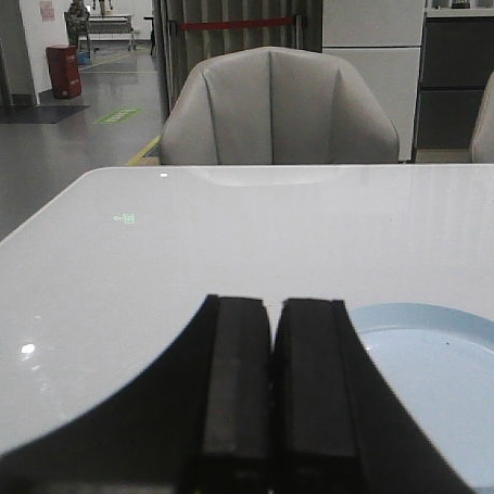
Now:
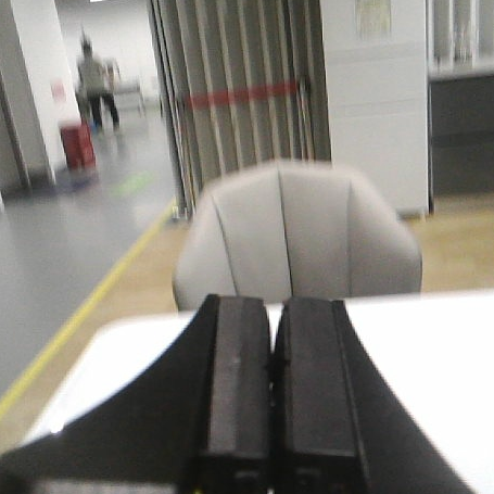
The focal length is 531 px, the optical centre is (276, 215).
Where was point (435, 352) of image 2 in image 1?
[403, 191]
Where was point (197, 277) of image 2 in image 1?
[182, 143]
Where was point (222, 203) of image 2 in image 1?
[211, 78]
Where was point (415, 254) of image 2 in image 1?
[393, 140]
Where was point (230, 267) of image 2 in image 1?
[215, 141]
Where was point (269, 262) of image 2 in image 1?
[254, 142]
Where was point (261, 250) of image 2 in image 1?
[246, 129]
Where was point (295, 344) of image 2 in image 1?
on the gripper
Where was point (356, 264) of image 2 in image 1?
[337, 148]
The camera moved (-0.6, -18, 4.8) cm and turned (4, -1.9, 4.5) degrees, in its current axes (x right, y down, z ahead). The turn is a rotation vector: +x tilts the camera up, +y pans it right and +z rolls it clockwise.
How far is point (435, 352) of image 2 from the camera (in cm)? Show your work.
In image 1: (403, 191)
Lens distortion: small
Corrected for the turn = (403, 191) rotated by (-4, 1.9, -4.5) degrees = (421, 217)
Disparity in y = 217 - 352 = -135 px
Pixels from centre = 217 - 215 = 2 px
Depth = (focal length * move down - pixels from centre * move ahead) / disparity = (531 * (-18) - 2 * 4.8) / (-135) = (-9558 - 9.6) / (-135) = -9567.6 / (-135) = 70.9 cm
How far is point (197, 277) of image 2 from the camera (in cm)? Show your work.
In image 1: (182, 143)
Lens distortion: small
Corrected for the turn = (182, 143) rotated by (-4, 1.9, -4.5) degrees = (197, 188)
Disparity in y = 188 - 277 = -89 px
Pixels from centre = 188 - 215 = -27 px
Depth = (focal length * move down - pixels from centre * move ahead) / disparity = (531 * (-18) - (-27) * 4.8) / (-89) = (-9558 - (-129.6)) / (-89) = -9428.4 / (-89) = 105.9 cm
